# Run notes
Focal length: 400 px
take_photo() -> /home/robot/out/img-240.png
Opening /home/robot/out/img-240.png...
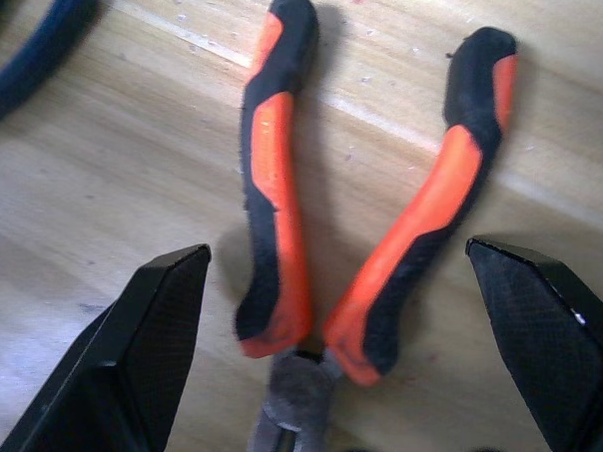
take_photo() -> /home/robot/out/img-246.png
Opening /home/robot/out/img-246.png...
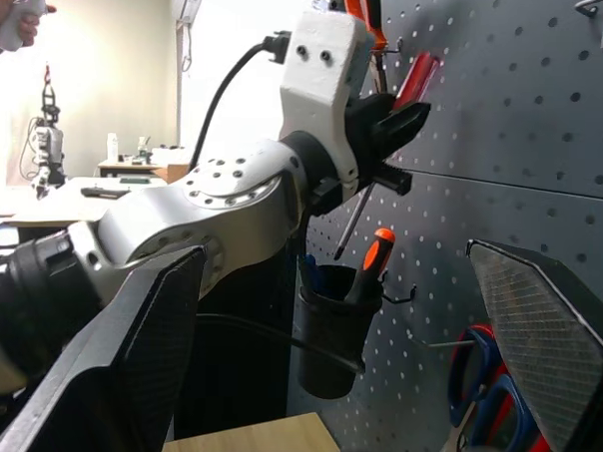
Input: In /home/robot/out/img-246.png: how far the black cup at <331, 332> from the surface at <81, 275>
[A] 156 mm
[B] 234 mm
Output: B
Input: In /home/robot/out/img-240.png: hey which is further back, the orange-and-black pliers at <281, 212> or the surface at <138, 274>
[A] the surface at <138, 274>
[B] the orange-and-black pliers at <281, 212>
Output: B
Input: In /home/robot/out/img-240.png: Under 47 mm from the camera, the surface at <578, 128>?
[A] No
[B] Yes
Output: A
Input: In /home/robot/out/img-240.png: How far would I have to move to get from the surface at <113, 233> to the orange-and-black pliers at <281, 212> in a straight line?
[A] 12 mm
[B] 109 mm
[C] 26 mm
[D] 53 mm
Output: D
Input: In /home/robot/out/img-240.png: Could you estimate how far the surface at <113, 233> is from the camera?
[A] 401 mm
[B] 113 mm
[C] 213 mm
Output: B
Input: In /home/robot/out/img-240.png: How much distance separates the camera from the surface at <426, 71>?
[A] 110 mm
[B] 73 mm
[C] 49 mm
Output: A
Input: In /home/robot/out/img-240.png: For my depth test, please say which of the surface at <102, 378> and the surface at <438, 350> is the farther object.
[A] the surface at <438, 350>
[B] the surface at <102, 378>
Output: A
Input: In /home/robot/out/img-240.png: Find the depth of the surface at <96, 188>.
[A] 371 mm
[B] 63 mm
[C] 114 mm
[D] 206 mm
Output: C
